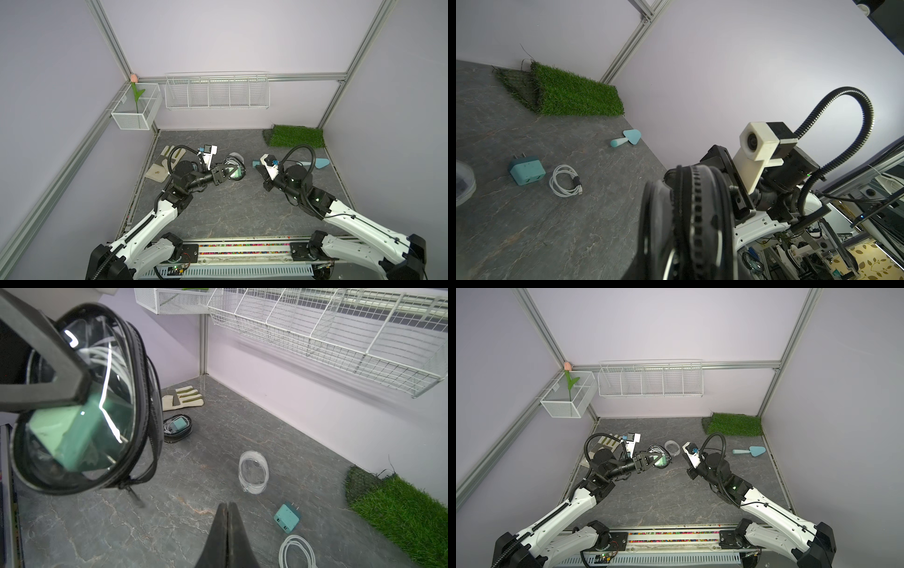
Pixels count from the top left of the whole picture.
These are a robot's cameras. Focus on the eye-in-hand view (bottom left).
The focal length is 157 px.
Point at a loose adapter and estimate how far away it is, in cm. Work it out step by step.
Pixel: (287, 518)
Edges: (279, 526), (296, 508)
Span in the image = sqrt((296 - 279)^2 + (526 - 508)^2) = 25 px
True span ≈ 5.2 cm
Depth = focal length * true span / span in the image = 157 * 5.2 / 25 = 32.7 cm
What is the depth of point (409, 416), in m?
0.390
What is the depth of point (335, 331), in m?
0.433
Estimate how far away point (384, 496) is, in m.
0.371
